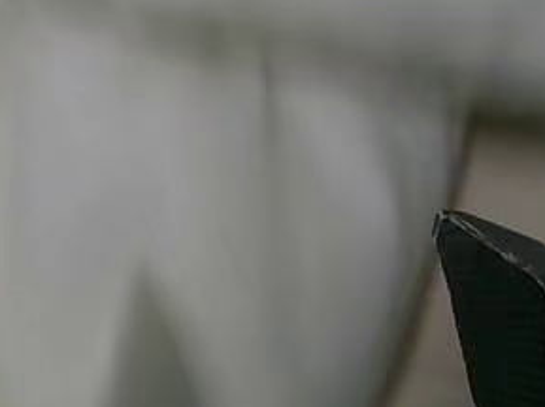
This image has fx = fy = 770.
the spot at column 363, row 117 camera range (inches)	8
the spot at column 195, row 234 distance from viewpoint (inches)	7
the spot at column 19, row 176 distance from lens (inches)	8
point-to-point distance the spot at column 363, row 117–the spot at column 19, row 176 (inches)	4
